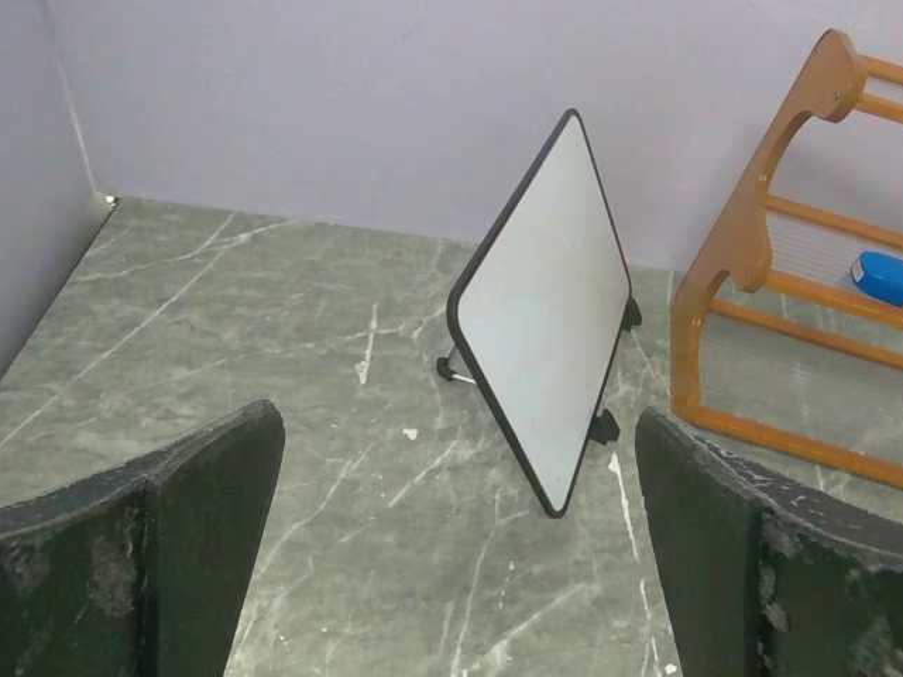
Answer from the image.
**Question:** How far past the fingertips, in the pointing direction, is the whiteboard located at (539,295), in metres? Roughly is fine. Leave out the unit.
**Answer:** 0.23

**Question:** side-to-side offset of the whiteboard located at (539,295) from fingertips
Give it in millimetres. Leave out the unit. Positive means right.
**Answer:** +46

